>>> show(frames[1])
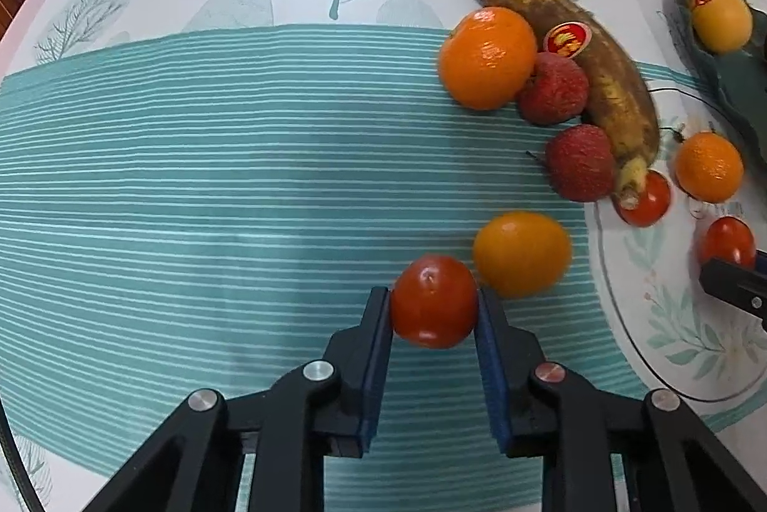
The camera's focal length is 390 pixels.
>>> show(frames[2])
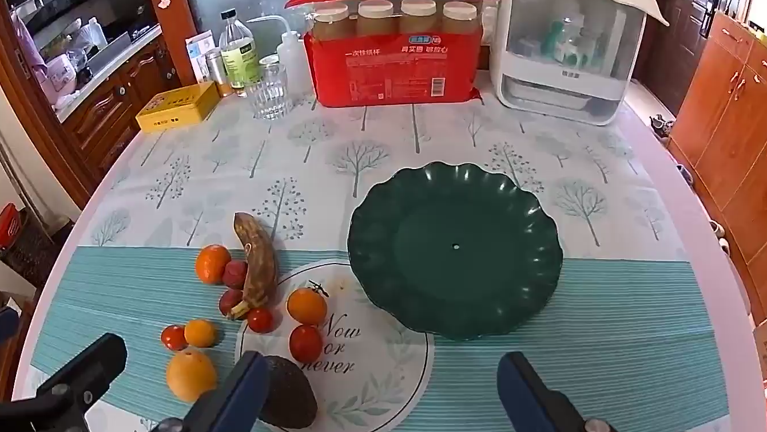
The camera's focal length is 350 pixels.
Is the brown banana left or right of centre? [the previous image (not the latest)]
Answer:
right
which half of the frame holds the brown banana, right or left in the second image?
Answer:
left
